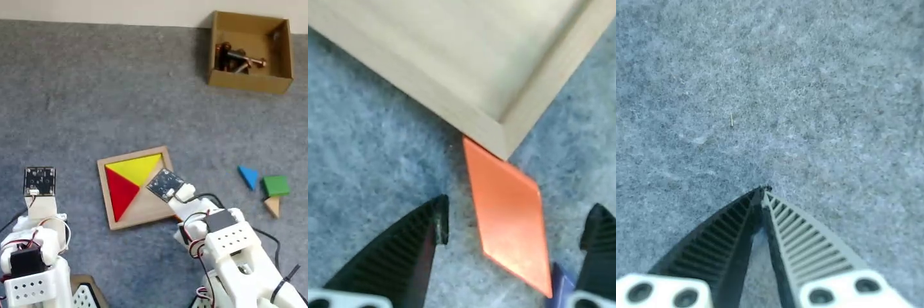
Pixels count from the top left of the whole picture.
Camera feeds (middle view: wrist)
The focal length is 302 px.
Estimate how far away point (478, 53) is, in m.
0.105
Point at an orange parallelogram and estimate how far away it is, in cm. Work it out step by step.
Location: (508, 216)
Edge pixels: (478, 222), (542, 210)
Size in pixels = sqrt((542 - 478)^2 + (222 - 210)^2) = 65 px
Physical size ≈ 2.4 cm
Depth = focal length * physical size / size in pixels = 302 * 2.4 / 65 = 11.2 cm
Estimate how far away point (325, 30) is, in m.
0.093
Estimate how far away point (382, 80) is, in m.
0.106
